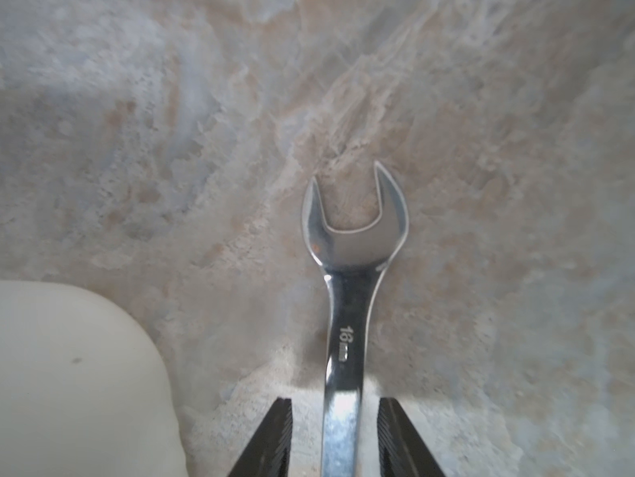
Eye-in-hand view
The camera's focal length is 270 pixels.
fingertips to the large chrome wrench seen at column 352, row 256, forward component along the gripper's pointing direction only?
approximately 1.9cm
Give me the in-plane correction for aiming the gripper at the large chrome wrench seen at column 352, row 256.
right 0.4cm, up 4.5cm
